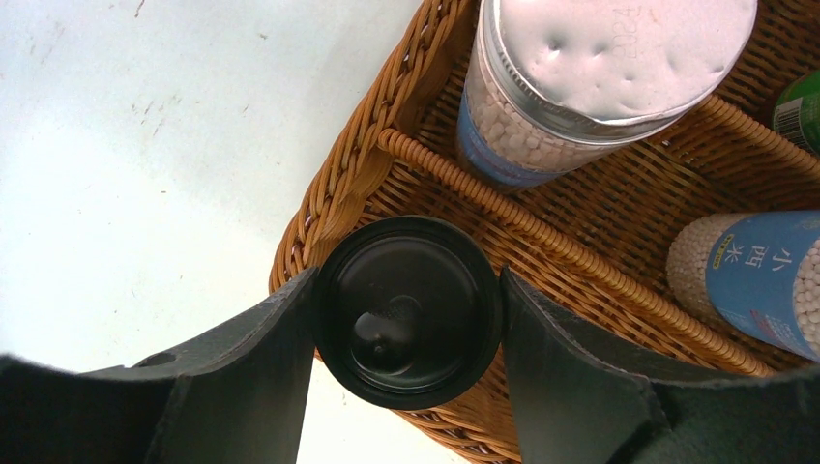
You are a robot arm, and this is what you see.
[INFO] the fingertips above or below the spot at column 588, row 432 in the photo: above
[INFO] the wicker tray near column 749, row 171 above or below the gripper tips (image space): above
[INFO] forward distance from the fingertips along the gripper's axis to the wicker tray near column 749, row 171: 7.0 centimetres
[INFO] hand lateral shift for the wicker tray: 16.8 centimetres to the right
